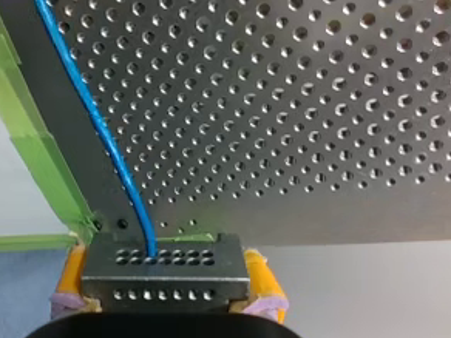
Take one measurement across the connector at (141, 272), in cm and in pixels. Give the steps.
True size ≈ 4.0 cm
Edge pixels: (82, 272), (247, 272)
Size in pixels = 247 - 82 = 165 px
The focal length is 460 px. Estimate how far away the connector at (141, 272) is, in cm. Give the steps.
Depth = focal length · true size / size in pixels = 460 · 4.0 / 165 = 11.2 cm
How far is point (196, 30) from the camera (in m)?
0.316
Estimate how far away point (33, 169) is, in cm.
44.5
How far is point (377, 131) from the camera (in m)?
0.336
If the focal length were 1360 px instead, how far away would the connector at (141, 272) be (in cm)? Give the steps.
Depth = focal length · true size / size in pixels = 1360 · 4.0 / 165 = 33.0 cm
